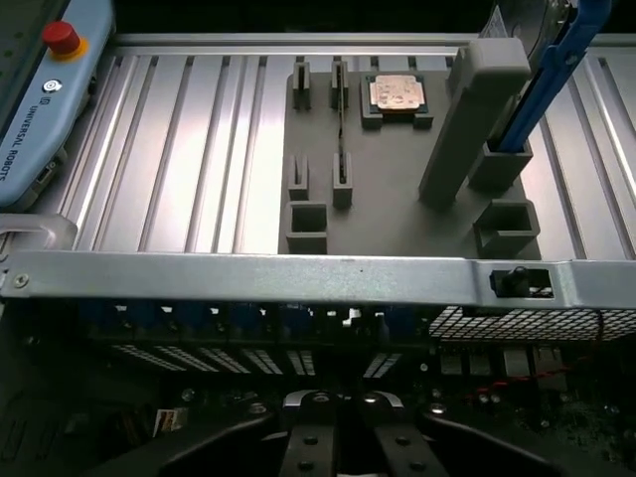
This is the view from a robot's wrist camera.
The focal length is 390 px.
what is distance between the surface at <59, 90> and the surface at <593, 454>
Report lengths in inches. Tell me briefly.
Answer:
distance from the surface at <59, 90> to the surface at <593, 454> is roughly 19.9 inches
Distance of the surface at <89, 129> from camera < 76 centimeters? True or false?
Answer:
True.
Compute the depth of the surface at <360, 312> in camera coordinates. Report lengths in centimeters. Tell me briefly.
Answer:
Measured from the camera, the surface at <360, 312> is 16.4 centimeters away.
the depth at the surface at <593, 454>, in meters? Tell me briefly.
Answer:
The range from the camera to the surface at <593, 454> is 0.236 meters.
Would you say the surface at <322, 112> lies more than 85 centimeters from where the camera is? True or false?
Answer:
False.
